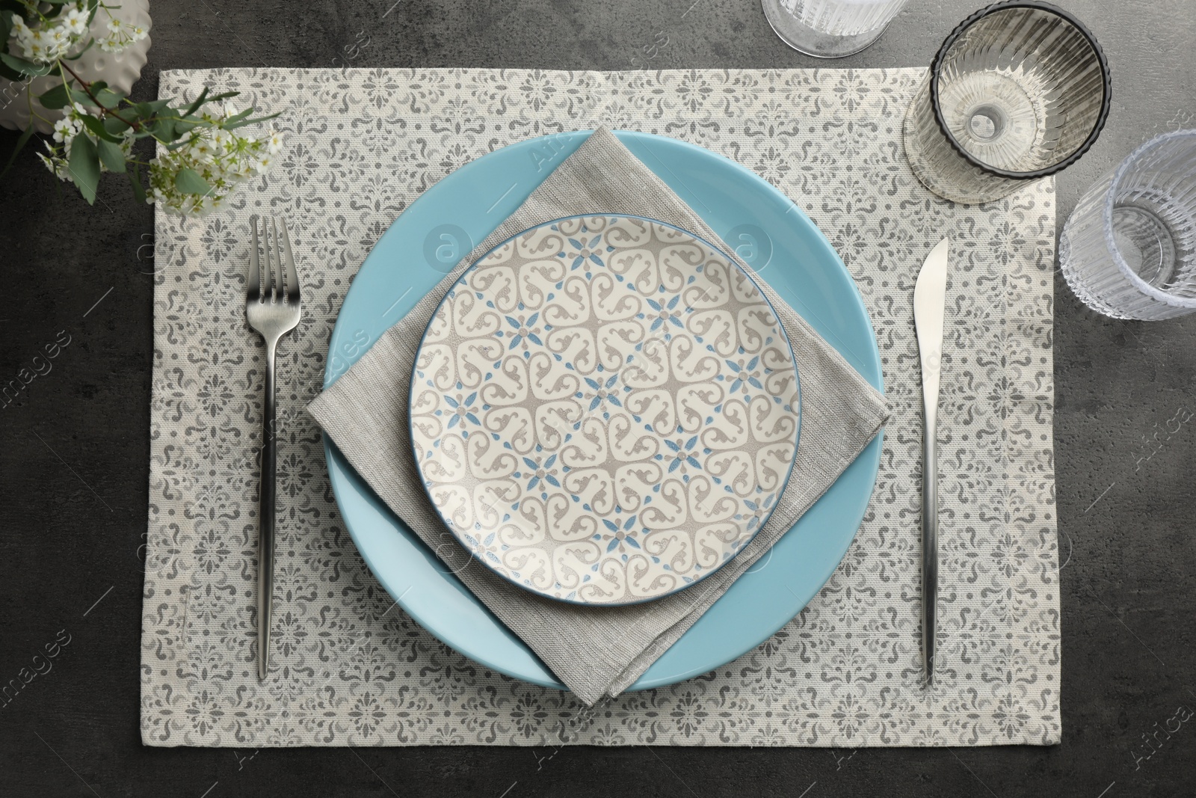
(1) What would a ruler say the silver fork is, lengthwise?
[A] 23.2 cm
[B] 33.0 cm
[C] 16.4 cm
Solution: [A]
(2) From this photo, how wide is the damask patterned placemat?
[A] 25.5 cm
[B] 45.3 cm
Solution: [B]
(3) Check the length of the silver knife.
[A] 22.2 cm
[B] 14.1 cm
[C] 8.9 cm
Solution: [A]
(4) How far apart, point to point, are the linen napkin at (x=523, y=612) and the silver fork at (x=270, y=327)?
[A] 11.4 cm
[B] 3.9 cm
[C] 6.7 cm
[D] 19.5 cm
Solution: [D]
